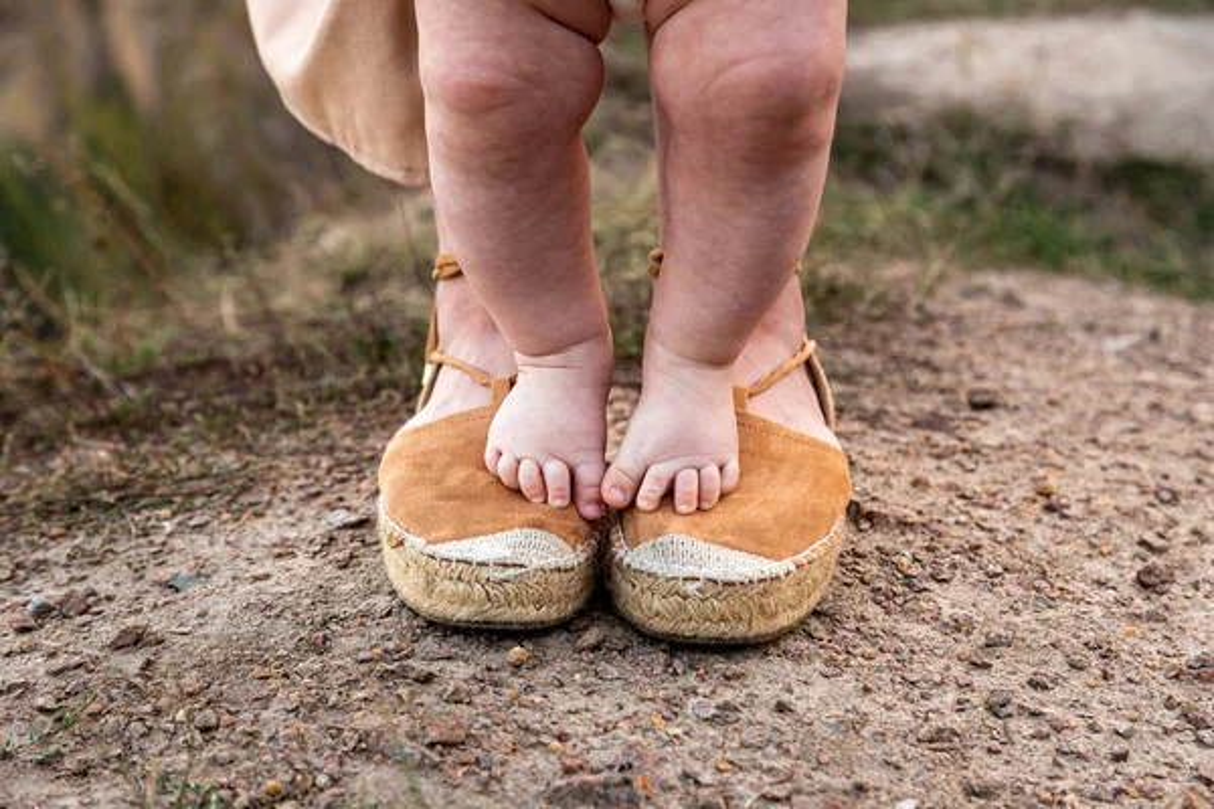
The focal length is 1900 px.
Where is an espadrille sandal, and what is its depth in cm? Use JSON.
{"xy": [741, 534], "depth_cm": 82.8}
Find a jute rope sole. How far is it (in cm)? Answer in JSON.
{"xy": [721, 601], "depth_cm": 81.2}
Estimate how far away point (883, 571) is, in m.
0.901
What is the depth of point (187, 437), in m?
1.056
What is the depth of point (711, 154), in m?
0.782
